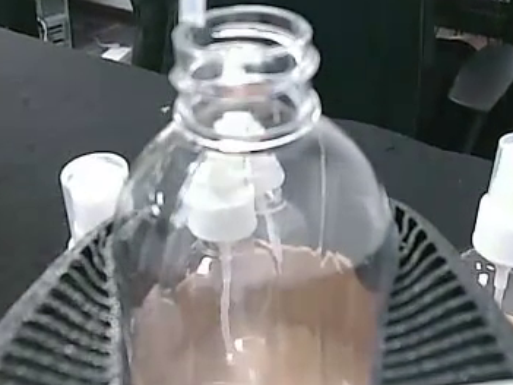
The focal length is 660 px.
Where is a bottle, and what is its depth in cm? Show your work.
Location: (257, 239)
Opposite edges: (116, 230), (396, 230)
Span in pixels = 396 − 116 = 280 px
True span ≈ 4.4 cm
Distance from the camera = focal length × true span / span in pixels = 660 × 4.4 / 280 = 10.4 cm
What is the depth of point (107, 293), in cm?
10.1
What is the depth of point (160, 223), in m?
0.100
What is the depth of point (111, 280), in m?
0.103
